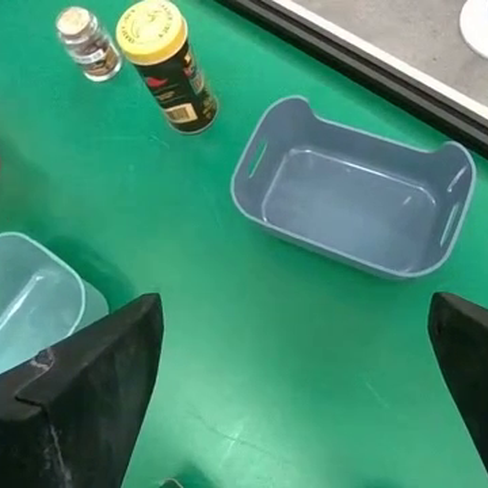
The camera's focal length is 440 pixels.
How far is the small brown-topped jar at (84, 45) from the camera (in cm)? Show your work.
Actual size ≈ 3.8 cm
Endpoints: (69, 56), (103, 33)
Size in the image = sqrt((103 - 69)^2 + (56 - 33)^2) = 41 px
Distance from the camera = focal length * actual size / size in the image = 440 * 3.8 / 41 = 40.8 cm
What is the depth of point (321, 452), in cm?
31.1
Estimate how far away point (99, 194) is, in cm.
39.9
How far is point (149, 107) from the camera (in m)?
0.42
